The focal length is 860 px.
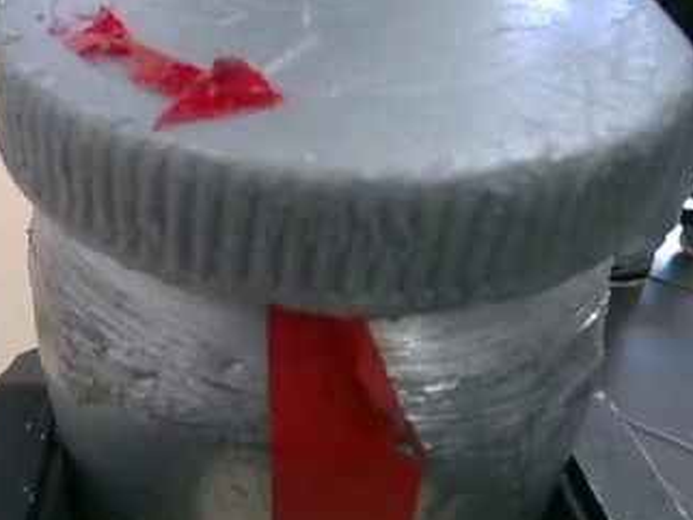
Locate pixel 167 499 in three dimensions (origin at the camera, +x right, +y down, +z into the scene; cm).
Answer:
(-1.3, 1.7, 6.0)

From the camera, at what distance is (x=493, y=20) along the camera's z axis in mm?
67

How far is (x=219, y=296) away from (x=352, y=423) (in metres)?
0.012

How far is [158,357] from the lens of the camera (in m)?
0.056

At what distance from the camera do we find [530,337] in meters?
0.059

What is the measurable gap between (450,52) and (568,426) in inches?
1.13

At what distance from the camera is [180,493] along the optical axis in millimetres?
59

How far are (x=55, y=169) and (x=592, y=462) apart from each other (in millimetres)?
48

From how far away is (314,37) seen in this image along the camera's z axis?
6.2 cm

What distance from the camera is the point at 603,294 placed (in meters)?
0.065

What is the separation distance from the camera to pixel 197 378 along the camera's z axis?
5.5 cm

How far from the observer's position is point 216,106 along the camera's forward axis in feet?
0.177

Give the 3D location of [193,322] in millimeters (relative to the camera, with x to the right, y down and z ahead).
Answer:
(-10, 4, 54)

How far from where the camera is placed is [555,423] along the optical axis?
6.4 centimetres

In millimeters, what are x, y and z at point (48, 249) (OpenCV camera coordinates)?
(-22, -1, 60)

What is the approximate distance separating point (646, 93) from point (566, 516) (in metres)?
0.032

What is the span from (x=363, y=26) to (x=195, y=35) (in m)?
0.012
